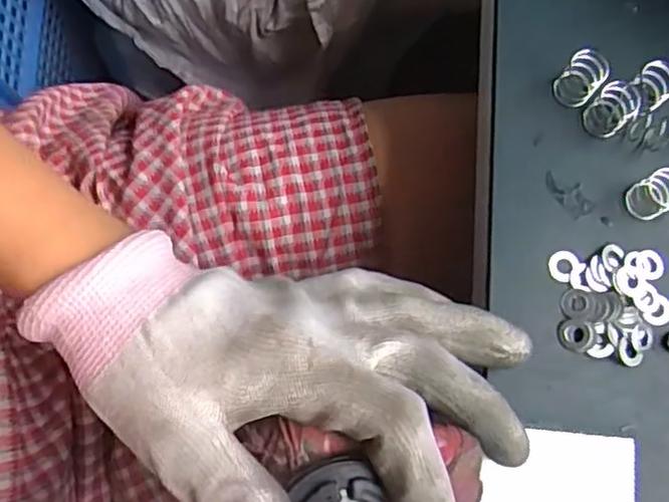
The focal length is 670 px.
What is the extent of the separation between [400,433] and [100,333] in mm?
99

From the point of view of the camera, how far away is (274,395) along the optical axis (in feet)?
0.674

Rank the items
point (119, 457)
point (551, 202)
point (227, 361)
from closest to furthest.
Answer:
1. point (227, 361)
2. point (551, 202)
3. point (119, 457)

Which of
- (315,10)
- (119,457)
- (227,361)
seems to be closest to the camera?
(227,361)

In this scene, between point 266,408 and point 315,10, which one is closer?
point 266,408

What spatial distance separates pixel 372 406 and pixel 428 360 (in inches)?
1.30

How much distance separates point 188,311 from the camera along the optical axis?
0.213 m

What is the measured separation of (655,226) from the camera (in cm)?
26.3

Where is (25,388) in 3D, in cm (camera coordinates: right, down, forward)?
(-14.8, 6.6, 32.1)

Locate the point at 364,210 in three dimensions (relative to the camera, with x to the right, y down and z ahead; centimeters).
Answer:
(1.5, -2.1, 34.1)

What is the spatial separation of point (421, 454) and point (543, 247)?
10.7 cm

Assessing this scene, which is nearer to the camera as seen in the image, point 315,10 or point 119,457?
point 119,457

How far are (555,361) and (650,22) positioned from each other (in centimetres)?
14.9

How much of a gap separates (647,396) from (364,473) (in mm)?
118

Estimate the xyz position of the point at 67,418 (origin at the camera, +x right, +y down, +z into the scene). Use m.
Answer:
(-0.128, 0.080, 0.321)

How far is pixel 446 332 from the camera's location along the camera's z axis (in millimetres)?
239

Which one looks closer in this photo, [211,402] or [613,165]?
[211,402]

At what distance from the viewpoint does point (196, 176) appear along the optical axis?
1.133 feet

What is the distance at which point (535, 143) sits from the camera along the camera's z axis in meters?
0.274

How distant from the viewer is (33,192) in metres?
0.241

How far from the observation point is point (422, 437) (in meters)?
0.197

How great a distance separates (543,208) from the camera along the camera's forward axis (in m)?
0.265

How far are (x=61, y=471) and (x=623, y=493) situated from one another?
24.0cm
